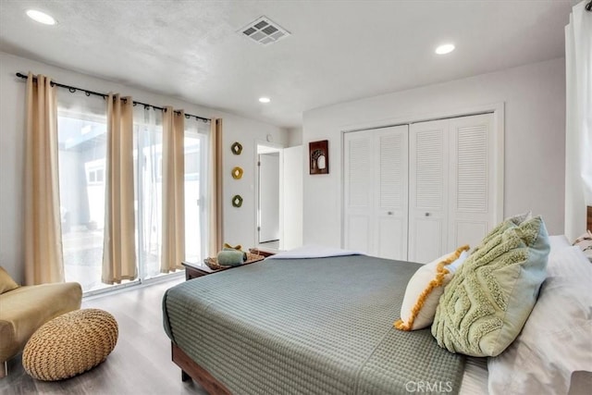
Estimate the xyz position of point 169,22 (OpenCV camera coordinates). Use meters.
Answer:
(-0.94, -1.30, 2.06)

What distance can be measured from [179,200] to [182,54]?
187cm

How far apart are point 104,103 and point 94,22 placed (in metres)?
1.32

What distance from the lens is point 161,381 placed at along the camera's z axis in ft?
5.73

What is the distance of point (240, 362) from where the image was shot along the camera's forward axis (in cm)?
120

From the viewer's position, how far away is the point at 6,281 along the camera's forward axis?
2.28 metres

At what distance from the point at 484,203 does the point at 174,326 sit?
3.15 m

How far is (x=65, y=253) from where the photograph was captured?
292 centimetres

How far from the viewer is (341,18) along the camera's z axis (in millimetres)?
2023

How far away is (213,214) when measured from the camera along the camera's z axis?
13.6 ft

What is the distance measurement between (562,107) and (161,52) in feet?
12.3

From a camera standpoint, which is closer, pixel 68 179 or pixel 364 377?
pixel 364 377

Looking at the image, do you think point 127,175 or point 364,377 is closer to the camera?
point 364,377

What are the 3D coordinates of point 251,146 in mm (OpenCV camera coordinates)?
(-787, -893, 4879)

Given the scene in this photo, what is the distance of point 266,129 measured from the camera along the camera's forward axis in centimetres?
520

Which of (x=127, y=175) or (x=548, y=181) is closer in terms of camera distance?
(x=548, y=181)

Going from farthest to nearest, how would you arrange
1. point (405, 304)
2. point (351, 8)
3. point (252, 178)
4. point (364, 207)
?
point (252, 178) → point (364, 207) → point (351, 8) → point (405, 304)

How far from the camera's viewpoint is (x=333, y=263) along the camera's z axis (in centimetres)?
223

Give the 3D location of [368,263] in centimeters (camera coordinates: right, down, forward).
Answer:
(58, 53, 223)

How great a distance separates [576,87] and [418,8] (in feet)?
3.57

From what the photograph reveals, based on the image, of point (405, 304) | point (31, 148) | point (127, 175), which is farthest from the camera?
point (127, 175)

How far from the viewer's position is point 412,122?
345 cm

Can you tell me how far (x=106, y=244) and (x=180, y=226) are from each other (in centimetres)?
86
